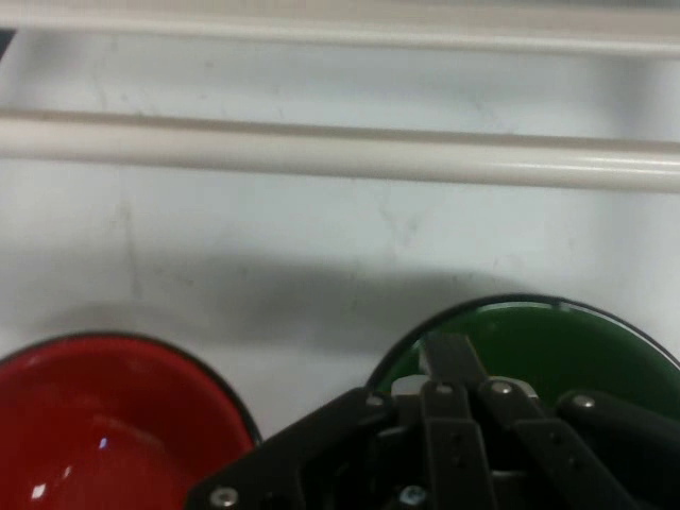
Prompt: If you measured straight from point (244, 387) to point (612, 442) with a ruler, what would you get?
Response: 256 mm

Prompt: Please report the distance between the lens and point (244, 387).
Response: 357 mm

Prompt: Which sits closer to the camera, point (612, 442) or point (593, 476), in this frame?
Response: Point (593, 476)

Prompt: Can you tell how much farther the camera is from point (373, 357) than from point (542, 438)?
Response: 249 mm

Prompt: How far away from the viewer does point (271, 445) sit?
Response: 116 mm

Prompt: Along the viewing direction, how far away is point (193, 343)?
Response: 366 mm

